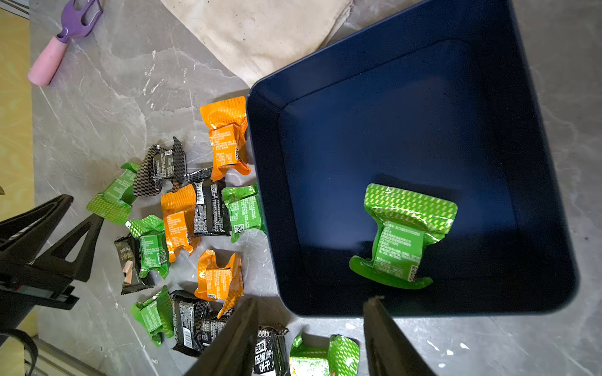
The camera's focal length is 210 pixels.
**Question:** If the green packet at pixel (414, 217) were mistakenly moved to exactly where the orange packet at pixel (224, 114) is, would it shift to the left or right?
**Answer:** left

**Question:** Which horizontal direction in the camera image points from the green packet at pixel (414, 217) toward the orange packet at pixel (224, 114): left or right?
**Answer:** left

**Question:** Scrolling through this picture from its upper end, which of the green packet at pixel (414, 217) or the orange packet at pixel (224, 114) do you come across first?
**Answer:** the orange packet

